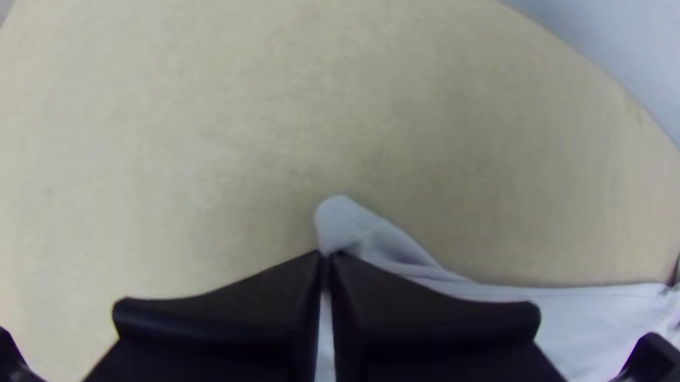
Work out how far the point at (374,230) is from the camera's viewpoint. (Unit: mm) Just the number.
130
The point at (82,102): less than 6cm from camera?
No
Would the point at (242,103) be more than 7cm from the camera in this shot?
Yes
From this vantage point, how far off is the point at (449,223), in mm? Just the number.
135
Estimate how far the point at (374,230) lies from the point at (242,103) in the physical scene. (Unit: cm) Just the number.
8.2
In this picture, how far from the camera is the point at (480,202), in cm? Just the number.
13.8
